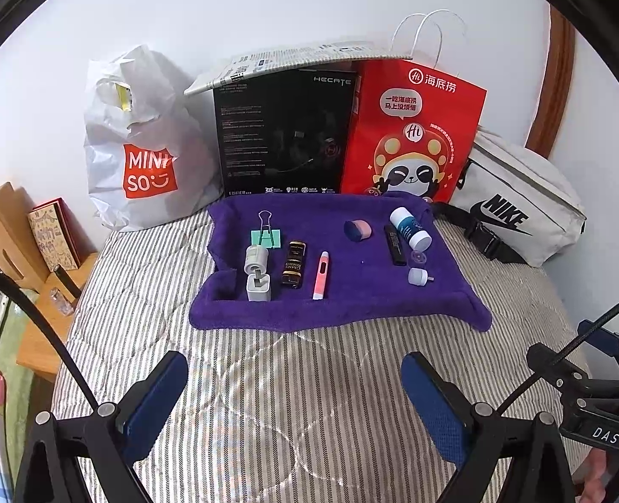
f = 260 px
Query: What's the camera's distance to the white-blue bottle at (410, 226)?
Result: 38.4 cm from the camera.
Query: Which would the camera see as farther away: the grey cylinder at (256, 260) or the black Hecate box at (282, 133)?
Result: The black Hecate box lies farther out.
Query: I need the actual distance from the small white plug at (419, 277) to the white-blue bottle at (410, 226), not the on-screen one.
Result: I get 9.1 cm.
Query: What's farther from the viewpoint: the black stick at (395, 244) or the pink pen at (321, 276)?
Result: That's the black stick.
Query: Guess how far the red paper bag at (414, 128) is from the lens.
Result: That's 37.3 cm.
